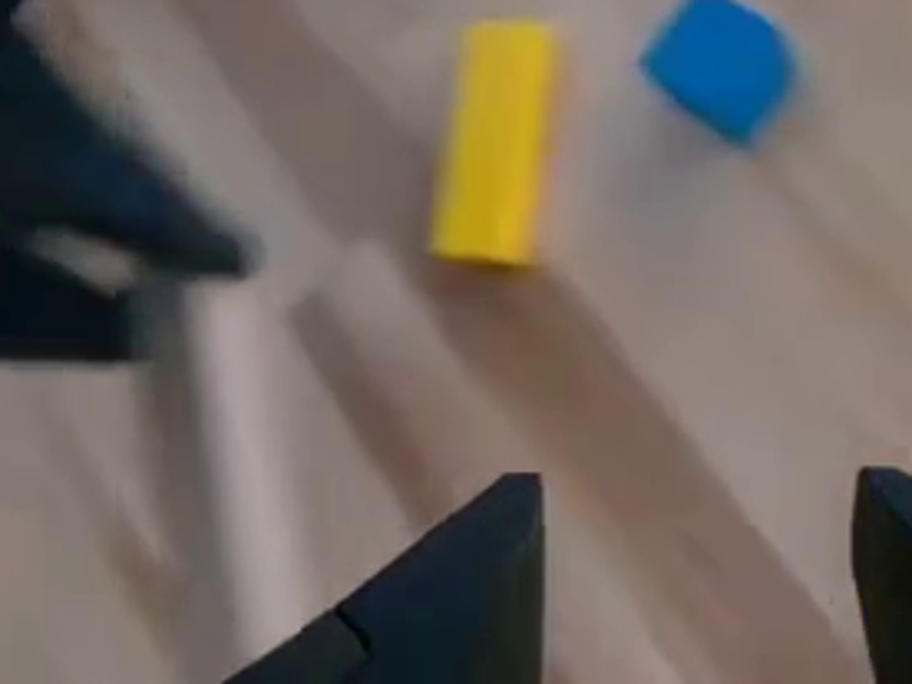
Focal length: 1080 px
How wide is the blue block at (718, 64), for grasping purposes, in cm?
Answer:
Roughly 3.8cm.
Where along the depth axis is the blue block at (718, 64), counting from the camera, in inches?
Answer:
Approximately 11.8in.
